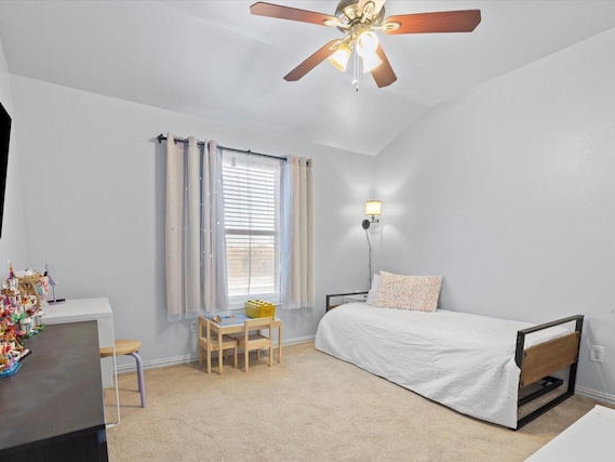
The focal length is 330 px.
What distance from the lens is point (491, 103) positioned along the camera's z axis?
3.26m

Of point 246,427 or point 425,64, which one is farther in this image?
point 425,64

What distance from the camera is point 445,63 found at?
3023 mm

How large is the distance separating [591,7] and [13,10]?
12.7 ft

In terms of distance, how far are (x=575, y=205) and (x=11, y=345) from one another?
11.9 ft

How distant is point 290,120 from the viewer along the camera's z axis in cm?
354

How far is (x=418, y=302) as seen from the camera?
11.4 ft

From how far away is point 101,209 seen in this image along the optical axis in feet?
8.98

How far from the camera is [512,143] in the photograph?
310cm

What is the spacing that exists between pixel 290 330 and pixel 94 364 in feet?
9.04

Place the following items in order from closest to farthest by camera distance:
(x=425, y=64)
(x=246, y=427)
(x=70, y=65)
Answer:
(x=246, y=427) → (x=70, y=65) → (x=425, y=64)

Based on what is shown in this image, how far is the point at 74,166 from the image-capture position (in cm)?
263

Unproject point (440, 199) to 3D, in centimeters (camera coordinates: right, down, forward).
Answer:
(146, -35, 370)

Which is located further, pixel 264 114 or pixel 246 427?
pixel 264 114

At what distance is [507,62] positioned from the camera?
9.77ft

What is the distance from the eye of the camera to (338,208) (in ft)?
13.7

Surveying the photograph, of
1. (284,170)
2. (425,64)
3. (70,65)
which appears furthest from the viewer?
(284,170)

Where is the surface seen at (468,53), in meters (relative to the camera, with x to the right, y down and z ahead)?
(1.37, -1.52, 2.89)

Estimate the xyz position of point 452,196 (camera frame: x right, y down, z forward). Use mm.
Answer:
(1537, -369, 3591)

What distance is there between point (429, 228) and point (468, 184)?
630 mm

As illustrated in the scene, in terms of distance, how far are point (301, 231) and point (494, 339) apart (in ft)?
6.82

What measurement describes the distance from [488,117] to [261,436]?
3351mm

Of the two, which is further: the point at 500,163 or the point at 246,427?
the point at 500,163
